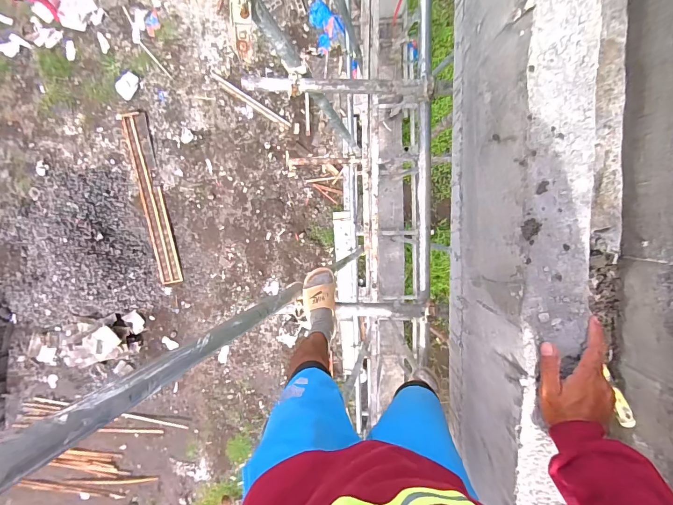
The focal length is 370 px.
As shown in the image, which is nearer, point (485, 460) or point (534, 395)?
point (534, 395)

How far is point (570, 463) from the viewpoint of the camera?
0.46 metres

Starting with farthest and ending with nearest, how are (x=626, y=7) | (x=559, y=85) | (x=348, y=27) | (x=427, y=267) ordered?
1. (x=348, y=27)
2. (x=427, y=267)
3. (x=626, y=7)
4. (x=559, y=85)

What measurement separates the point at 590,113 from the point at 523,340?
319 mm

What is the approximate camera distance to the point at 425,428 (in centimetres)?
78.6

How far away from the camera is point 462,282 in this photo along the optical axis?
2.561 feet

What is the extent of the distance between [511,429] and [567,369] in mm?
125

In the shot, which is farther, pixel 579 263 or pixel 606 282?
pixel 606 282

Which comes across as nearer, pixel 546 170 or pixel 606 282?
pixel 546 170

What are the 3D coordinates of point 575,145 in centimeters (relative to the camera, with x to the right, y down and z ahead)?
(31.9, -14.2, 48.8)

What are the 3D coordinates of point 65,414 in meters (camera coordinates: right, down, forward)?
(-0.322, 0.193, 0.436)

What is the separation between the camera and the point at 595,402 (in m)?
0.48

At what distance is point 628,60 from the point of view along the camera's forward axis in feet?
2.32

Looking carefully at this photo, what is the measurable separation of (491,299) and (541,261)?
12.6 centimetres

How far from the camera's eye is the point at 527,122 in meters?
0.49

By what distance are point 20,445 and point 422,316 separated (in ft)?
3.64

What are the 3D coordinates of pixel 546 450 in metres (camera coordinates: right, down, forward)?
(0.303, 0.285, 0.529)

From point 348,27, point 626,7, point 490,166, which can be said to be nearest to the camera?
point 490,166

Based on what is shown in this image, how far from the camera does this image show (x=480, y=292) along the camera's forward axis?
0.67 metres

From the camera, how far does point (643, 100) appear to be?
0.67 meters

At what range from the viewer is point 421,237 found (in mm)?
1312

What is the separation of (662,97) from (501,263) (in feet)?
1.39
